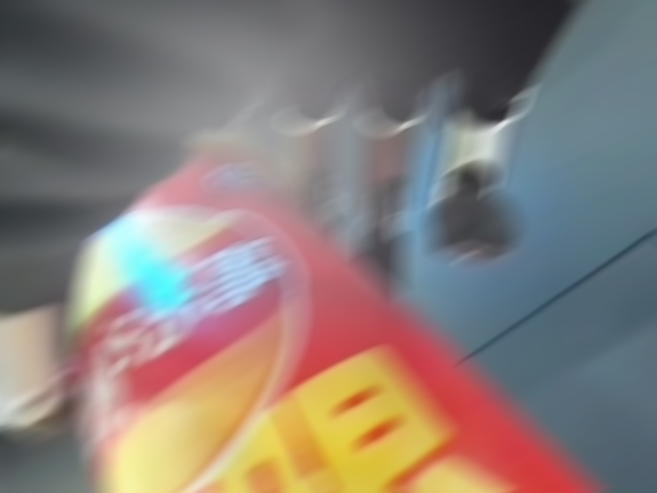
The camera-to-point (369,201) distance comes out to 14.1 centimeters.
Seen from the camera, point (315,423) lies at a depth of 6.5 centimeters.
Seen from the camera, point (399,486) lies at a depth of 5.7 centimeters.
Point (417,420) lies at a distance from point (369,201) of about 8.7 centimeters.
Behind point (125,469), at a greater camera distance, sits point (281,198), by 4.0 centimeters.
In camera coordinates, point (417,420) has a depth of 6.4 centimeters.
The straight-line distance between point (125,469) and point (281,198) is 6.6 centimeters.
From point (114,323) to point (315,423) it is 4.7 centimeters.
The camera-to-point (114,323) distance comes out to 8.8 centimeters.
